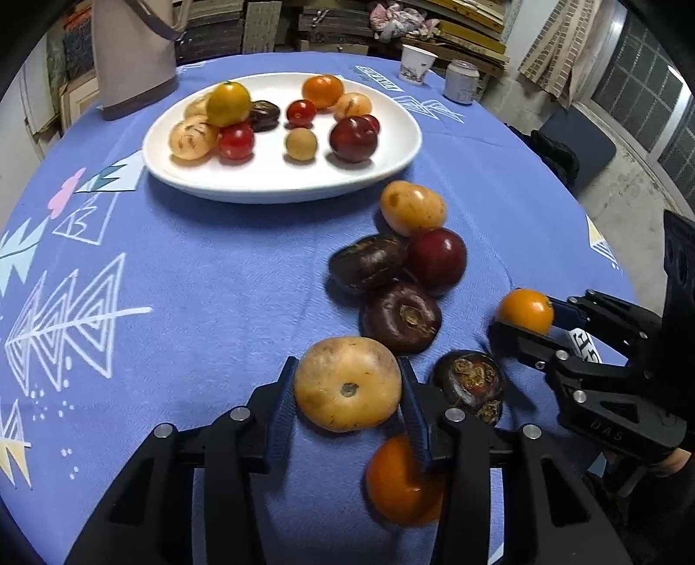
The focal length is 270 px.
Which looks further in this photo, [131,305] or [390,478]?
[131,305]

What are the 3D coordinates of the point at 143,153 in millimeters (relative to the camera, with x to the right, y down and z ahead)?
(-161, -112, 141)

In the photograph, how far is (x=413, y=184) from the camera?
16.2 centimetres

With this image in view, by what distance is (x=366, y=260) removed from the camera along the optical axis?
5.01 inches

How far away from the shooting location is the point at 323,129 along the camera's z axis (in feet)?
0.76

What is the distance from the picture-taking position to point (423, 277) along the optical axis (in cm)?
14.5

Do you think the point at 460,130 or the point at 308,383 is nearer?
the point at 308,383

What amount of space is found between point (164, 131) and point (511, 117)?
1858 mm

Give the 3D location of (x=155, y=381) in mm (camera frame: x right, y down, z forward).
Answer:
(-102, 45, 109)

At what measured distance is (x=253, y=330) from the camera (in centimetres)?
13.4

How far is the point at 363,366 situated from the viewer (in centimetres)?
9.9

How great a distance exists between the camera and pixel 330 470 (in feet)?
0.35

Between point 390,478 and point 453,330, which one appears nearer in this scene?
point 390,478

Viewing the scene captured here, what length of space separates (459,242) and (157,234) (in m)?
0.20

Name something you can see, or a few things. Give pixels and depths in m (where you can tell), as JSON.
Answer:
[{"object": "tan round fruit", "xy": [347, 383], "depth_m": 0.096}, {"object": "dark dried-looking fruit", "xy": [469, 385], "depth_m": 0.117}, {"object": "dark red plum", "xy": [436, 259], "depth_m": 0.139}, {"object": "mandarin", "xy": [399, 483], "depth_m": 0.079}, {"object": "white plate", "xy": [269, 183]}]

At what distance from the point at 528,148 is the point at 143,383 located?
24.18 inches

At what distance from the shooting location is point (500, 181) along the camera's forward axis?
0.26m

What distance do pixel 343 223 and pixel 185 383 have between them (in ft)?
0.46
